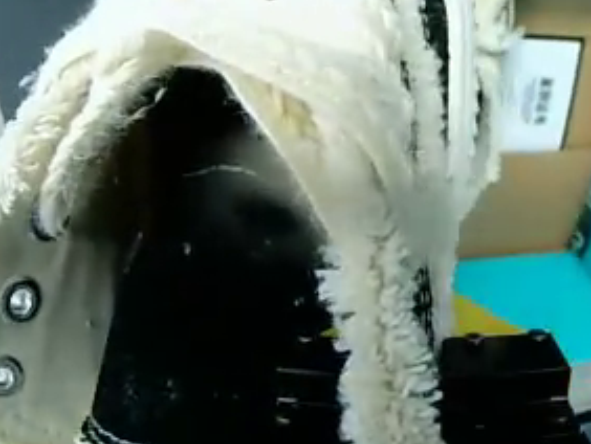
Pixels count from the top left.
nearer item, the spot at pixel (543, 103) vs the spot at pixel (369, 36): The spot at pixel (369, 36)
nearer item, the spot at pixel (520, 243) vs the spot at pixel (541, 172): The spot at pixel (541, 172)
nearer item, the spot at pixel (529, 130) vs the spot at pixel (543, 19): The spot at pixel (543, 19)
